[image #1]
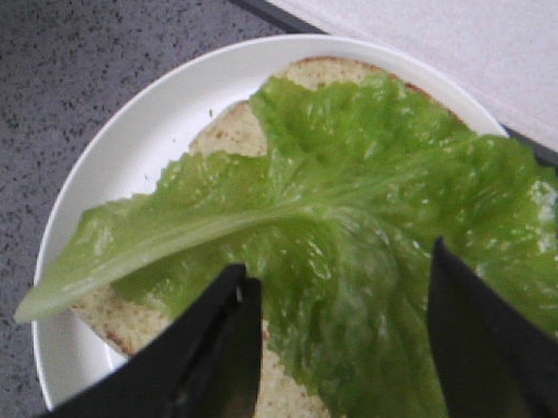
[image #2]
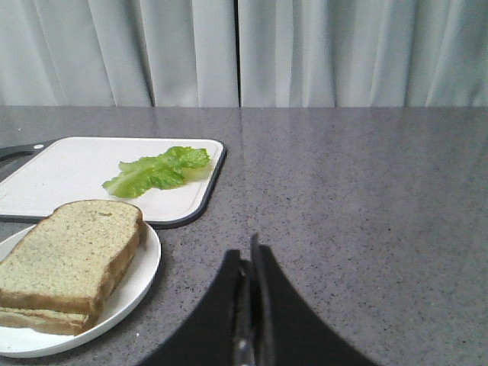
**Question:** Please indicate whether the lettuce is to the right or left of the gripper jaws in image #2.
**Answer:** left

